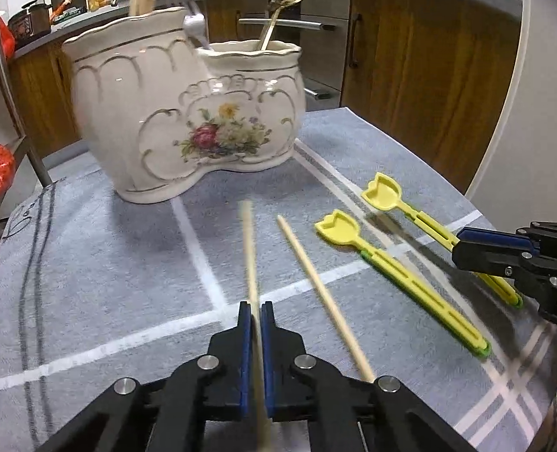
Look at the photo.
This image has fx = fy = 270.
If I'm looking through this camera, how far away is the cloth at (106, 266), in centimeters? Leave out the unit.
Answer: 14.0
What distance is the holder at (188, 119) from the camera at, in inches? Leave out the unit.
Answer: 5.9
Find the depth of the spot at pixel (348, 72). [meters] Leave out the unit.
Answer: 0.590
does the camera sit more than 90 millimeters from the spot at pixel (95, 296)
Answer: Yes.
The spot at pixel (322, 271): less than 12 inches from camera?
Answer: Yes.
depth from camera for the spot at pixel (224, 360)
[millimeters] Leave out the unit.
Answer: 77
